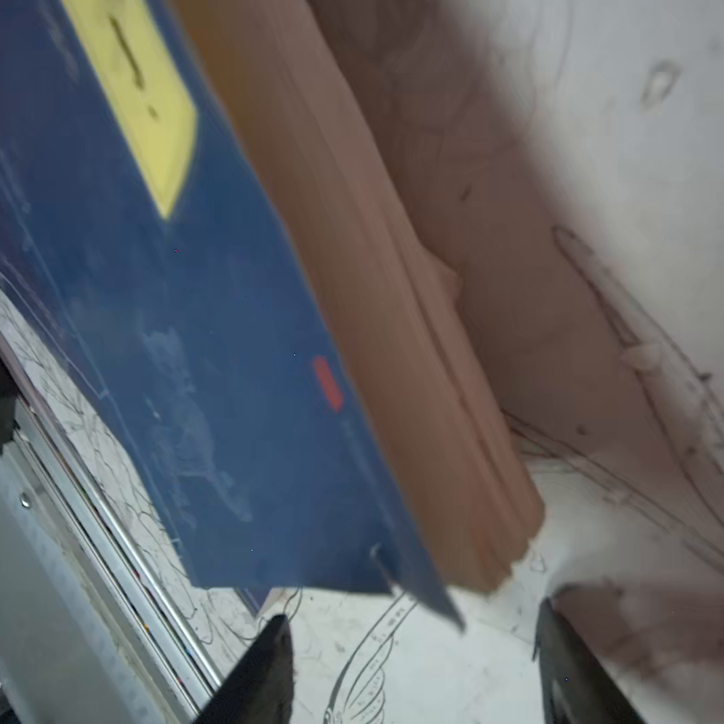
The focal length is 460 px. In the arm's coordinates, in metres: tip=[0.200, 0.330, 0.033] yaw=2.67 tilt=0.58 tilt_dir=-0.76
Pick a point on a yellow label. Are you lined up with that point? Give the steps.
Yellow label: at (128, 54)
Spot straight below the gripper: (451, 579)
Error right in the image ≈ -0.045 m
Error up in the image ≈ 0.101 m
Image right, in the arm's axes = (cos(yaw), sin(yaw)) = (cos(2.67), sin(2.67)) = (-0.891, 0.454)
Image up, in the arm's axes = (-sin(yaw), cos(yaw)) = (-0.454, -0.891)
Move = error right × image right + error up × image up = -0.045 × (-0.891, 0.454) + 0.101 × (-0.454, -0.891) = (-0.006, -0.110) m
Target = tip + move = (0.200, 0.330) + (-0.006, -0.110) = (0.194, 0.220) m
Length of the move = √((-0.006)² + (-0.110)²) = 0.110 m
Lined up (within 0.02 m)? 0.110 ≥ 0.02, so no
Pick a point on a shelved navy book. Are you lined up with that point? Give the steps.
Shelved navy book: at (132, 243)
Spot straight below the gripper: (451, 579)
Error right in the image ≈ -0.063 m
Error up in the image ≈ 0.072 m
Image right, in the arm's axes = (cos(yaw), sin(yaw)) = (cos(2.67), sin(2.67)) = (-0.891, 0.454)
Image up, in the arm's axes = (-sin(yaw), cos(yaw)) = (-0.454, -0.891)
Move = error right × image right + error up × image up = -0.063 × (-0.891, 0.454) + 0.072 × (-0.454, -0.891) = (0.023, -0.093) m
Target = tip + move = (0.200, 0.330) + (0.023, -0.093) = (0.223, 0.237) m
Length of the move = √(0.023² + (-0.093)²) = 0.096 m
Lined up (within 0.02 m)? 0.096 ≥ 0.02, so no
